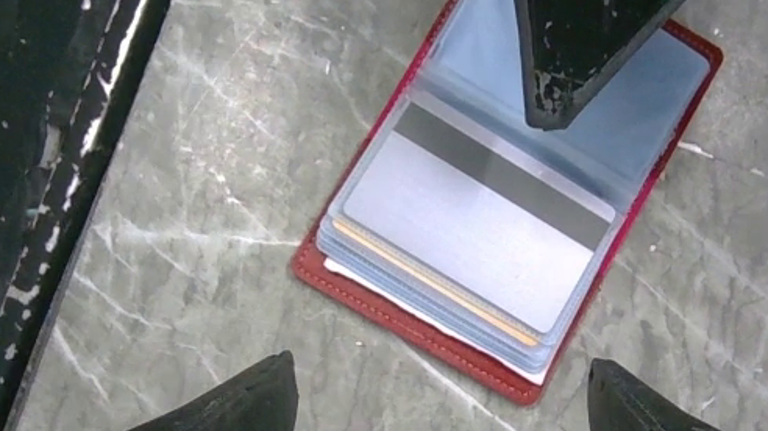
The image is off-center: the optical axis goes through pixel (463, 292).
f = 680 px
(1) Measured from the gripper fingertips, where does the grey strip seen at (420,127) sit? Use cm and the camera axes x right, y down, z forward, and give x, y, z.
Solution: (-1.0, -7.8, 9.6)
